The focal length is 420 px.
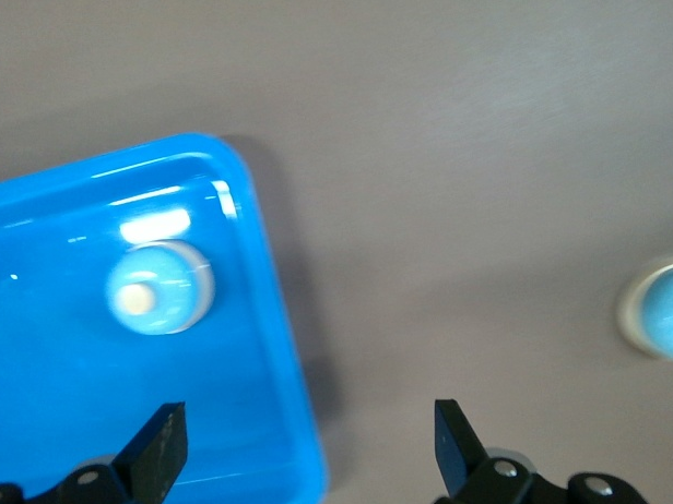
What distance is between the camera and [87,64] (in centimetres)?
28.1

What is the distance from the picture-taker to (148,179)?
10.69 inches

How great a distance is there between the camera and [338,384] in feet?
0.962

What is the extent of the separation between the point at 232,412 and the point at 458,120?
0.824 feet

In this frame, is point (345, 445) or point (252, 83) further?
point (345, 445)

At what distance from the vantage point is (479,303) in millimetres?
278

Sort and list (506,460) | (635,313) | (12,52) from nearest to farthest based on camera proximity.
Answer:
(506,460)
(635,313)
(12,52)

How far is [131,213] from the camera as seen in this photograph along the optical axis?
0.287 metres

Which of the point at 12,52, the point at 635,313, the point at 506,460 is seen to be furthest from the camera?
the point at 12,52

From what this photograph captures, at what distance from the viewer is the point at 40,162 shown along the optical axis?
292 mm

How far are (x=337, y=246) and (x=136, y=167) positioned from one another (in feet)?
0.434

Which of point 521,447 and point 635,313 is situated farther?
point 521,447

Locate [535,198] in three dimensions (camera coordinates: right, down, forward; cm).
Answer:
(12.7, -3.4, 26.7)

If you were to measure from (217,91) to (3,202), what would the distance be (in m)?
0.152

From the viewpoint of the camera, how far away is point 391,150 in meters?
0.271

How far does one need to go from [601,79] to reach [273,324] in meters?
0.249

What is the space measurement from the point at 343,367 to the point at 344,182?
0.412 feet

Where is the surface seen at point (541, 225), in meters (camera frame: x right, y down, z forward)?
(0.131, -0.017, 0.269)

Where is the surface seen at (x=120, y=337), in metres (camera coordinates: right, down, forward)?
(-0.154, 0.061, 0.299)

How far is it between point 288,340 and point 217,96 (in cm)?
16.5

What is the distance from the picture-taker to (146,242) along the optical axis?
0.288m

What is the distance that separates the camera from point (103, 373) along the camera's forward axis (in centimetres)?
30.4
